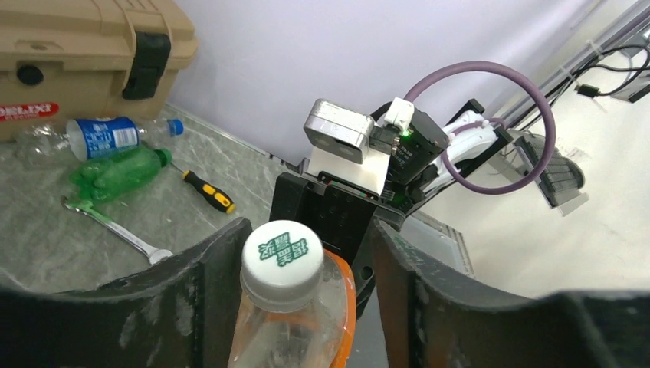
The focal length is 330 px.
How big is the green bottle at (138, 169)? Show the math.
Physical size ≈ 14.9 cm
Edges: (79, 187), (171, 160)
Size in the image = √((171 - 79)² + (187 - 160)²) = 96 px
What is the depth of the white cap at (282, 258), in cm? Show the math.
Physical size ≈ 3.2 cm
Edges: (277, 311), (286, 221)
Size in the image = √((286 - 277)² + (311 - 221)²) = 90 px
Distance = focal length · physical size / size in the image = 330 · 3.2 / 90 = 11.7 cm
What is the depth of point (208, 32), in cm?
63.1
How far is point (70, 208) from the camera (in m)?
0.44
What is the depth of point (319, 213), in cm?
25.3
